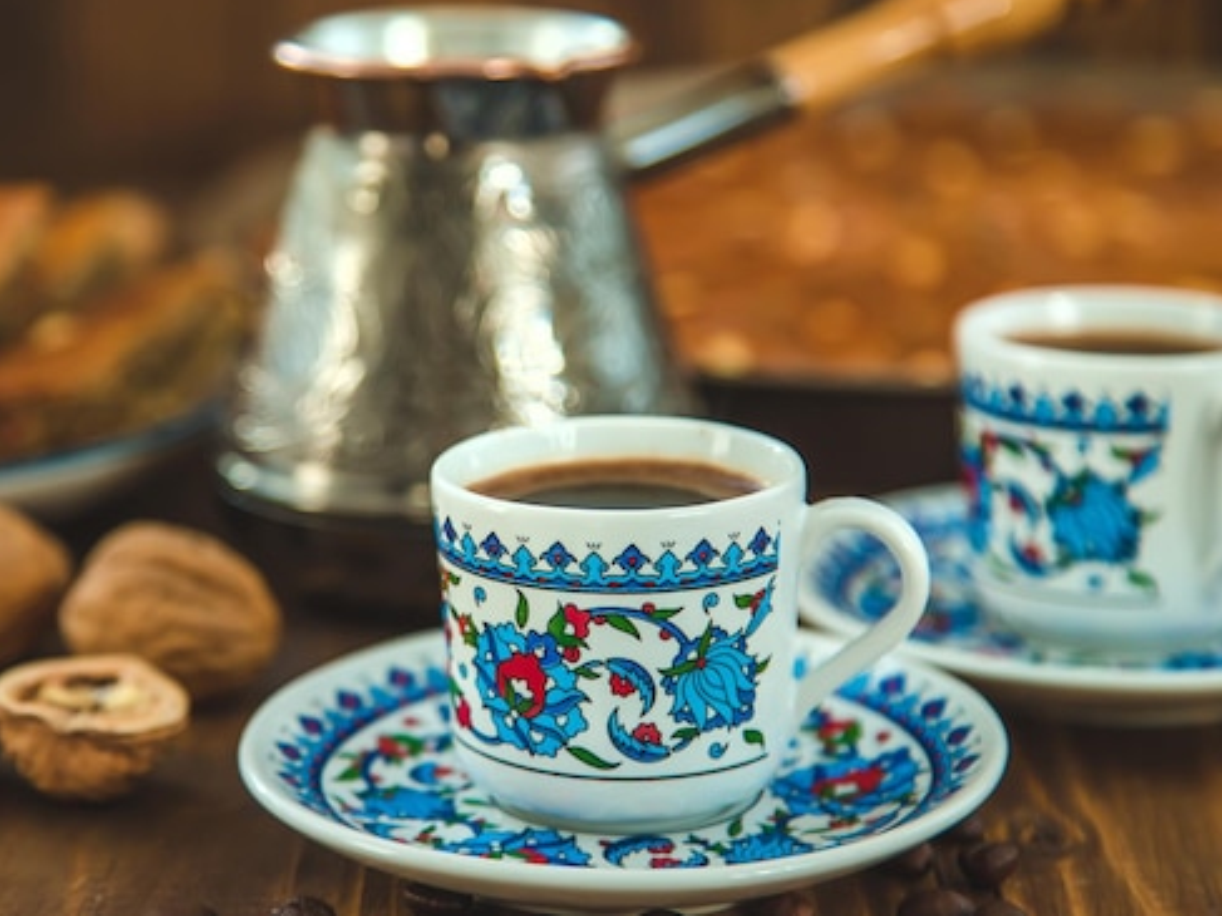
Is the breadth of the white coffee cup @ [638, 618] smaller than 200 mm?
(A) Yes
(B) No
A
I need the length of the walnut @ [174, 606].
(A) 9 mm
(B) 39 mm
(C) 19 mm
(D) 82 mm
B
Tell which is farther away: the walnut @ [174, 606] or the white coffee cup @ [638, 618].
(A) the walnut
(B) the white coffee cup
A
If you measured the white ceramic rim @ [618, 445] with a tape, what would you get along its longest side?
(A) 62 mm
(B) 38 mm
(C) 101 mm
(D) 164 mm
A
